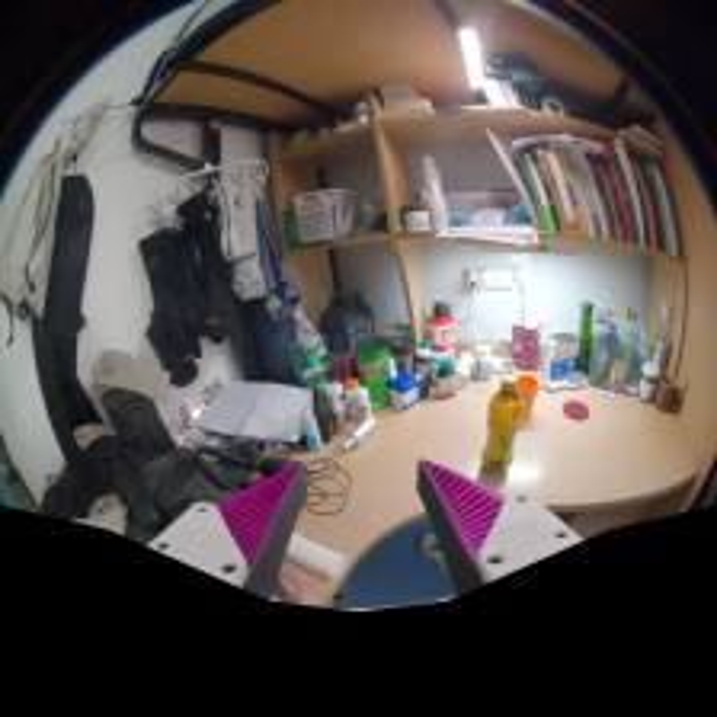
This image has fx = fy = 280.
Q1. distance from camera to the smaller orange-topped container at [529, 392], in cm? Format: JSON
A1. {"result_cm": 59.7}

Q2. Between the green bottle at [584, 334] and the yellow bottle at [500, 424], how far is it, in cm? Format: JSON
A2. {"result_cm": 57.5}

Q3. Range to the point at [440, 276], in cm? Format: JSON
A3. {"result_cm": 104.8}

